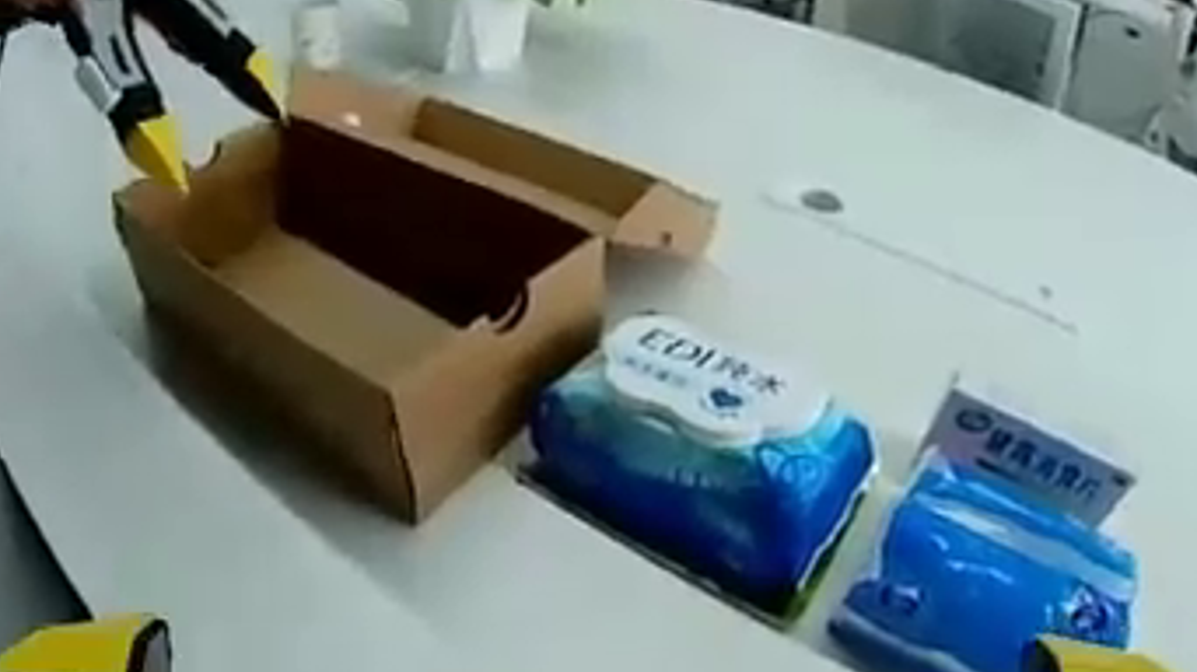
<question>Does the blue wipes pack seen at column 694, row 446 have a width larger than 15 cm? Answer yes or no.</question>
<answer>No</answer>
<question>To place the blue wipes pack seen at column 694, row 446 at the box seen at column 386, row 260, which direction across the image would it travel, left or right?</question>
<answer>Left</answer>
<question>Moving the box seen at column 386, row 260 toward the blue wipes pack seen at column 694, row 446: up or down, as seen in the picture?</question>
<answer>Down</answer>
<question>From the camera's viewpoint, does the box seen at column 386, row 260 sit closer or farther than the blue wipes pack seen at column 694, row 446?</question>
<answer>Farther</answer>
